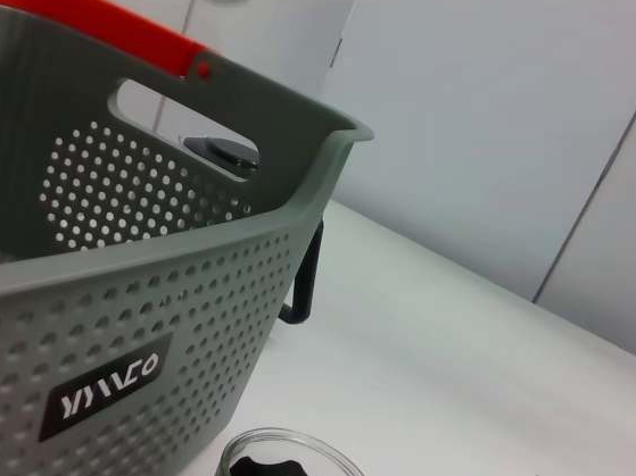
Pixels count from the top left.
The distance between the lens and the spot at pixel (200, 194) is 42.6 cm.
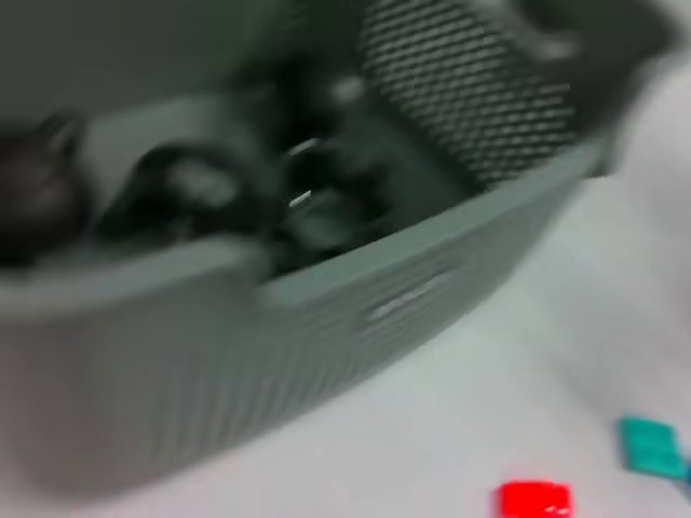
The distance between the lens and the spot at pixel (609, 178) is 55.8 cm.
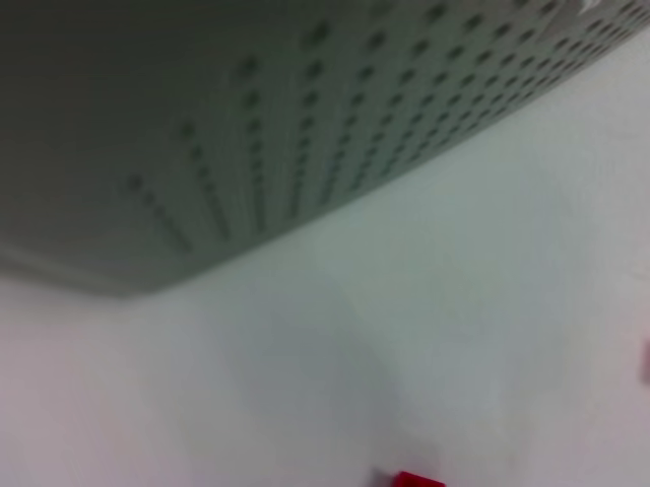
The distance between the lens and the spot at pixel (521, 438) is 21.3 cm.
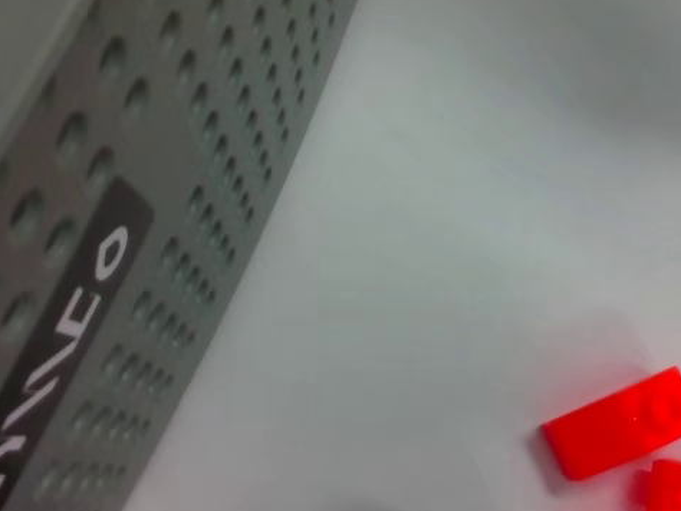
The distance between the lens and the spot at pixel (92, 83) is 9.9 cm.
